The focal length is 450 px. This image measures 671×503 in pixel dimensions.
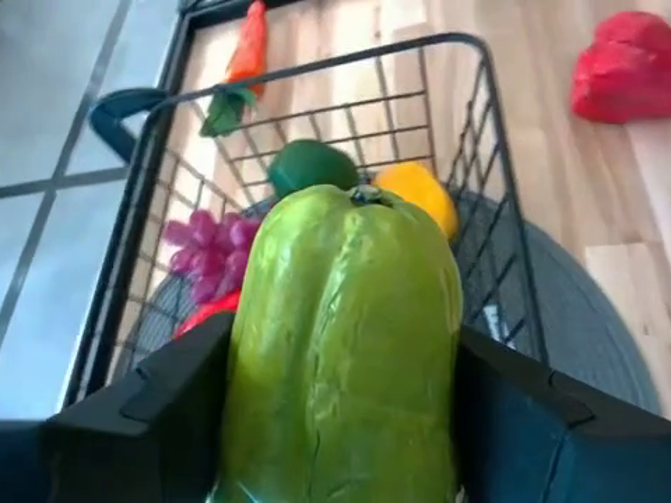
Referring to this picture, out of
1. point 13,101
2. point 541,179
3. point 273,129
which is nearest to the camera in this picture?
point 541,179

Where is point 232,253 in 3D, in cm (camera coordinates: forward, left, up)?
(28.5, 6.6, -0.1)

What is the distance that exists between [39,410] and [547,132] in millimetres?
1590

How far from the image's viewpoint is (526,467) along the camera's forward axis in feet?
0.229

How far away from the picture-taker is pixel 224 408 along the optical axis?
8.4cm

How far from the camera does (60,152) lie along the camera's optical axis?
6.333 ft

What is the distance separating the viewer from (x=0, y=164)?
2.022 metres

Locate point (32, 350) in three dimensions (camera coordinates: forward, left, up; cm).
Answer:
(145.9, 104.3, -34.0)

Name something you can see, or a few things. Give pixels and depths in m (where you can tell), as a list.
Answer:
- green pepper (344, 348): 0.075 m
- basket (481, 210)

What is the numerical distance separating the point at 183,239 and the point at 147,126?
22.7cm

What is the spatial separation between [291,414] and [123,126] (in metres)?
0.508

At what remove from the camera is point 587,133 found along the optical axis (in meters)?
0.344

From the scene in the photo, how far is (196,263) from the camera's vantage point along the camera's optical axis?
284mm

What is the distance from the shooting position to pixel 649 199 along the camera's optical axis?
31.1 centimetres

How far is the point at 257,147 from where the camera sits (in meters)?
0.428

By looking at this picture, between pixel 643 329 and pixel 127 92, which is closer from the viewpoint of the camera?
pixel 643 329

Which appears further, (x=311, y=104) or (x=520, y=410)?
(x=311, y=104)

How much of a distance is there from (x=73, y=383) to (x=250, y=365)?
13.31 inches
